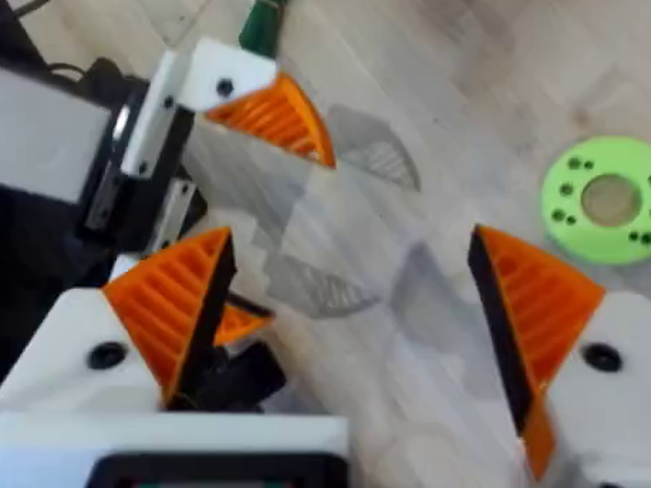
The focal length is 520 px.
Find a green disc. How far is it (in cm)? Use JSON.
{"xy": [619, 229], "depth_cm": 35.4}
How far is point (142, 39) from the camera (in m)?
0.525
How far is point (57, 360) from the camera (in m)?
0.148
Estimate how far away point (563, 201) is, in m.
0.366
